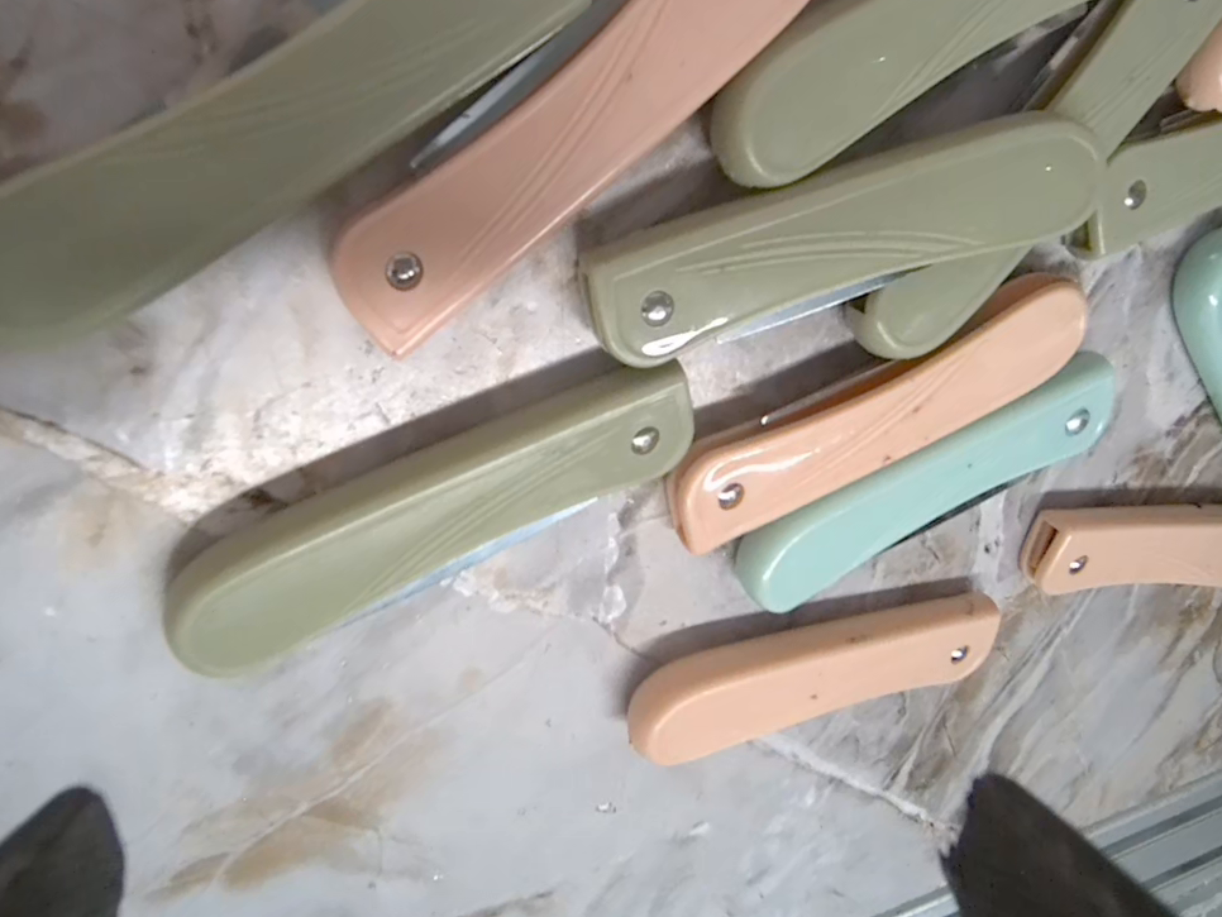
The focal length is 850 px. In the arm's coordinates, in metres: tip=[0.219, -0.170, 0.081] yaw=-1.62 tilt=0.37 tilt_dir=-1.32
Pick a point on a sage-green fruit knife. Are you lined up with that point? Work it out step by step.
Sage-green fruit knife: pixel (378, 536)
Where the gripper would land: (416, 533)
Error right in the image ≈ -0.007 m
Error up in the image ≈ 0.001 m
Image right, in the arm's axes = (cos(yaw), sin(yaw)) = (cos(-1.62), sin(-1.62)) = (-0.049, -0.999)
Image up, in the arm's axes = (-sin(yaw), cos(yaw)) = (0.999, -0.049)
Move = error right × image right + error up × image up = -0.007 × (-0.049, -0.999) + 0.001 × (0.999, -0.049) = (0.001, 0.007) m
New position = tip + move = (0.219, -0.170) + (0.001, 0.007) = (0.220, -0.163) m
Distance to move = √(0.001² + 0.007²) = 0.007 m
Lined up (within 0.02 m)? 0.007 < 0.02, so yes
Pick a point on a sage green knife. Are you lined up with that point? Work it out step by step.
Sage green knife: pixel (117, 220)
Where the gripper would land: (416, 533)
Error right in the image ≈ -0.039 m
Error up in the image ≈ 0.055 m
Image right, in the arm's axes = (cos(yaw), sin(yaw)) = (cos(-1.62), sin(-1.62)) = (-0.049, -0.999)
Image up, in the arm's axes = (-sin(yaw), cos(yaw)) = (0.999, -0.049)
Move = error right × image right + error up × image up = -0.039 × (-0.049, -0.999) + 0.055 × (0.999, -0.049) = (0.057, 0.036) m
New position = tip + move = (0.219, -0.170) + (0.057, 0.036) = (0.276, -0.134) m
Distance to move = √(0.057² + 0.036²) = 0.067 m
Lined up (within 0.02 m)? 0.067 ≥ 0.02, so no
